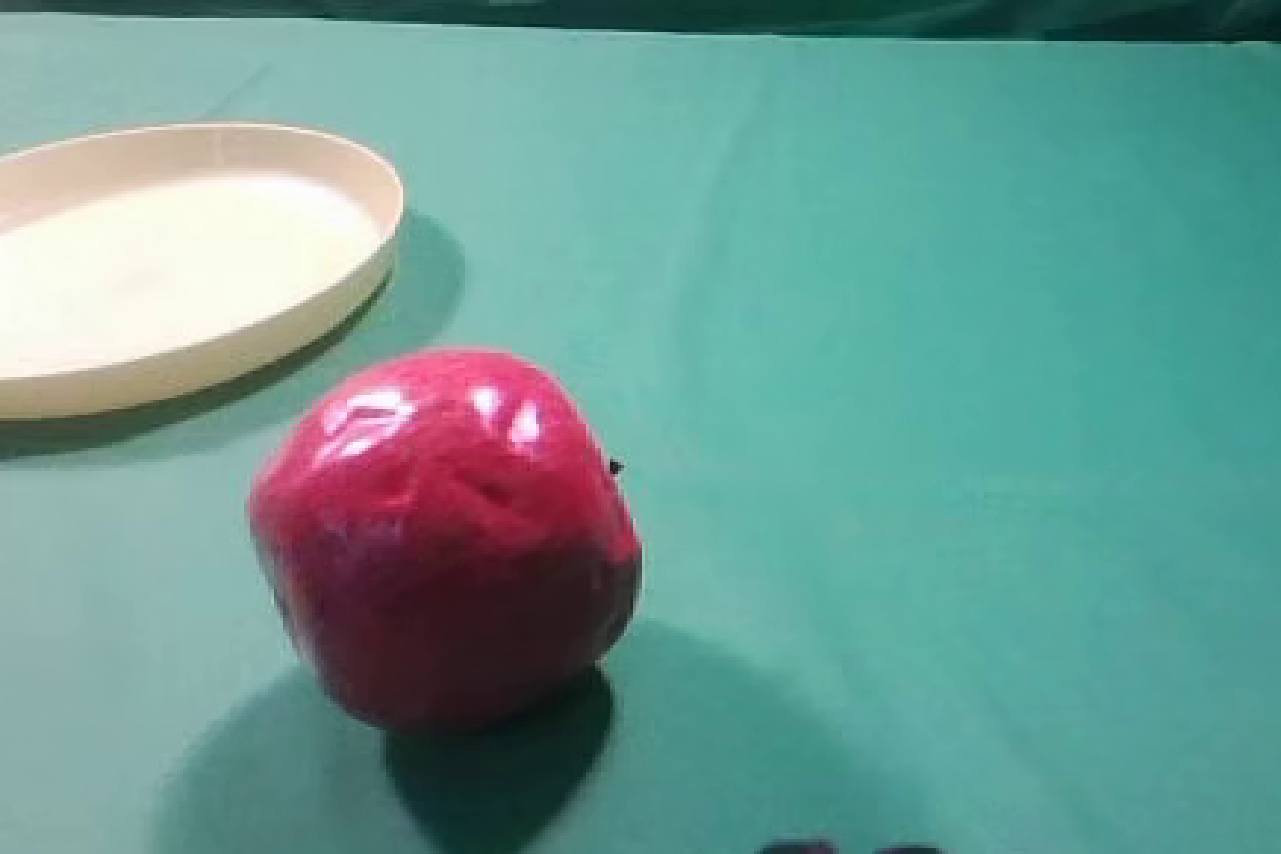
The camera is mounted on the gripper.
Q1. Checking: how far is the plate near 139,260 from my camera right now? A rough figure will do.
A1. around 51 cm

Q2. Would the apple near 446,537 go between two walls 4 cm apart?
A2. no

